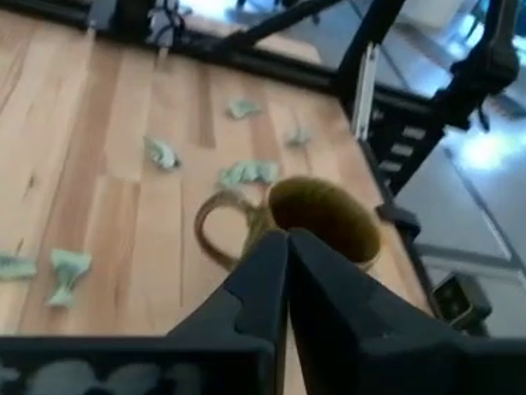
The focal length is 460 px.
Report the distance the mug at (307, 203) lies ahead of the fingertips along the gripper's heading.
0.279 meters
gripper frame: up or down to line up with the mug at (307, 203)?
down
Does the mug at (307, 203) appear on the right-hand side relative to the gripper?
yes
